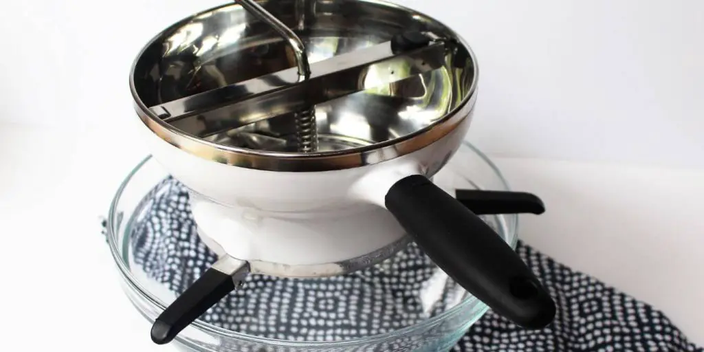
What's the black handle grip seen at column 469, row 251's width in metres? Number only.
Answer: 0.033
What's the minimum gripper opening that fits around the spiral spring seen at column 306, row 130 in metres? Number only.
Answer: 0.014
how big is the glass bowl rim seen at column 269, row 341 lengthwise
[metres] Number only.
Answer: 0.248
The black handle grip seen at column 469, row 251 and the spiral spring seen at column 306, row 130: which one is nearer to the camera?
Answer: black handle grip
